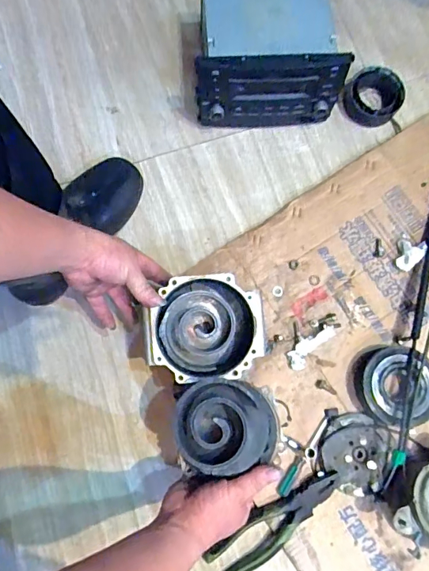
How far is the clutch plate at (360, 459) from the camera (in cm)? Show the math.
Edges: (356, 412), (356, 496)
Physical size: about 11.2 cm
Size in the image = 496 - 412 = 84 px
Focal length: about 440 px
Depth = focal length * physical size / size in the image = 440 * 11.2 / 84 = 58.7 cm
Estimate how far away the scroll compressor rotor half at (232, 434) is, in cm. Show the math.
Edges: (173, 428), (279, 428)
Physical size: about 11.7 cm
Size in the image = 279 - 173 = 106 px
Depth = focal length * physical size / size in the image = 440 * 11.7 / 106 = 48.6 cm
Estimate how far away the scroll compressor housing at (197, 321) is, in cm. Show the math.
Edges: (143, 328), (264, 328)
Physical size: about 14.9 cm
Size in the image = 264 - 143 = 121 px
Depth = focal length * physical size / size in the image = 440 * 14.9 / 121 = 54.2 cm
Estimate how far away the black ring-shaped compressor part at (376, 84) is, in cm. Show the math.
Edges: (341, 97), (405, 97)
Physical size: about 10.3 cm
Size in the image = 405 - 341 = 64 px
Depth = focal length * physical size / size in the image = 440 * 10.3 / 64 = 70.8 cm
